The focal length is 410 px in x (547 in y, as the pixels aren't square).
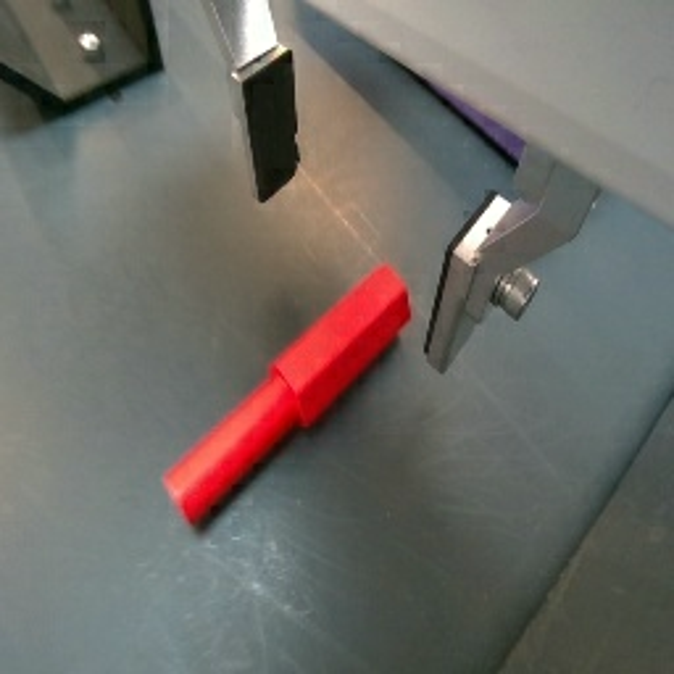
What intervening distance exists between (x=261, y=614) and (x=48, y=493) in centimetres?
8.0

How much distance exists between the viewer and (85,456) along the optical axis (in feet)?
0.48

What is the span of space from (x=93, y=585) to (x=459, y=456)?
0.13 meters

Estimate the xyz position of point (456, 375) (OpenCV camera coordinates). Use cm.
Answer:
(5.2, 1.2, 16.7)

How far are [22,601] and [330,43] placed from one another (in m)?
0.26

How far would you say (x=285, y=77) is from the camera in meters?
0.16

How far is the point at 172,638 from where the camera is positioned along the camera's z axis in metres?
0.12

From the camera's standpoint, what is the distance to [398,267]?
0.620 feet

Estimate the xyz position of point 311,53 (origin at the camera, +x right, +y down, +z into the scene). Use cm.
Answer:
(-1.1, -13.4, 25.7)

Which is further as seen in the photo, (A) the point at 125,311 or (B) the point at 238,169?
(B) the point at 238,169

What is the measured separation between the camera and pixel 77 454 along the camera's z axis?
0.15m

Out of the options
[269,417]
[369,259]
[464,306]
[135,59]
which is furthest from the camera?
[135,59]

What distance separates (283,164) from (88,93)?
129 millimetres

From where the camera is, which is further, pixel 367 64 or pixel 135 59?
pixel 367 64

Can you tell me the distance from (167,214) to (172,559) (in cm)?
11.9

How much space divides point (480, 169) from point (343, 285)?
9.8cm

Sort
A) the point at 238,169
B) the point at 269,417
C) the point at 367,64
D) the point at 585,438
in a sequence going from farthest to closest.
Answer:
the point at 367,64, the point at 238,169, the point at 585,438, the point at 269,417

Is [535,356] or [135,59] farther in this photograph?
[135,59]

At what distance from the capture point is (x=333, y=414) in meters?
0.16

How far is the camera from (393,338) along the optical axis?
6.82 inches

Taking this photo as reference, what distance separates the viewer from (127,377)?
0.522 feet

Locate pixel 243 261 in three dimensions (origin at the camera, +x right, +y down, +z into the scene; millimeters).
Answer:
(-39, -25, 186)

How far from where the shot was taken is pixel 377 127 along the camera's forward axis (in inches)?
9.08
